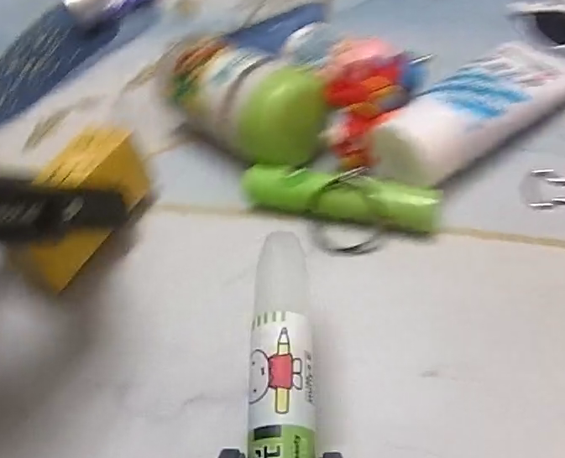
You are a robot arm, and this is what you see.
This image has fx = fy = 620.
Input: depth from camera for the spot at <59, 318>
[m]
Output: Close to 0.27 metres.
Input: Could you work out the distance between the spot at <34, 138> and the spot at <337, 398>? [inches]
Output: About 10 inches apart.
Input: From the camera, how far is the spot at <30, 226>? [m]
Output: I'd say 0.19 metres.
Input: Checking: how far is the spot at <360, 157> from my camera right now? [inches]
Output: It's 11 inches away.
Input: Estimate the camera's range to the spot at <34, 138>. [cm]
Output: Somewhere near 36 centimetres.
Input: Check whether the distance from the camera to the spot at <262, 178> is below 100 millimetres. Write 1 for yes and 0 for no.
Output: 0
